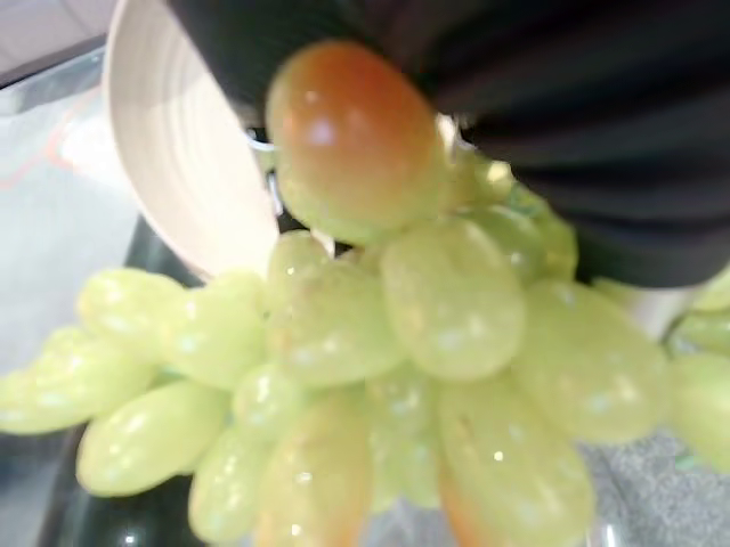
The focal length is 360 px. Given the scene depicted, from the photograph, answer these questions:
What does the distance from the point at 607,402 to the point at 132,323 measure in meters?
0.12

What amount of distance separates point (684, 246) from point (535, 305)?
31 mm

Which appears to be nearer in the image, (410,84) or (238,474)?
(410,84)

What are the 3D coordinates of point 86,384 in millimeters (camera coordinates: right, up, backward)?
(-84, -26, -104)

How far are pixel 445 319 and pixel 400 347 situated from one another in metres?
0.02

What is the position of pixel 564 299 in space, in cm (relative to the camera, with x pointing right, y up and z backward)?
(4.5, -0.1, -8.5)

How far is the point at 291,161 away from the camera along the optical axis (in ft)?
0.24

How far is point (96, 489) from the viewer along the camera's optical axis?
102 millimetres

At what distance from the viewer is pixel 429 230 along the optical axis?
0.08 m

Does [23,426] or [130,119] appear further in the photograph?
[130,119]

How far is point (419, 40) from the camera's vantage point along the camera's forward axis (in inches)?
2.43

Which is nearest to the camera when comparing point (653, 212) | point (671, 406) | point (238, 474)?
point (653, 212)

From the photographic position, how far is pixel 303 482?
8.4 centimetres

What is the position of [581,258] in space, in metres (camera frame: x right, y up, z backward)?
(0.047, 0.008, -0.082)

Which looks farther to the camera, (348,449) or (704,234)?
(348,449)

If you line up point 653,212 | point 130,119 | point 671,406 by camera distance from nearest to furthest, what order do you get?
1. point 653,212
2. point 671,406
3. point 130,119

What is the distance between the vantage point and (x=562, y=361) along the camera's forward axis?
8.1 cm

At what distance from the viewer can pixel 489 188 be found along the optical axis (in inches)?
3.92

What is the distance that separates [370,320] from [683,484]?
0.54 meters

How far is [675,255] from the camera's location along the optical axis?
0.225ft

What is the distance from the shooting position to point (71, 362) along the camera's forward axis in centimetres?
10.5

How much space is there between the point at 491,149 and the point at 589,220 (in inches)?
0.93

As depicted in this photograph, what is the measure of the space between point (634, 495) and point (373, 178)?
535 millimetres
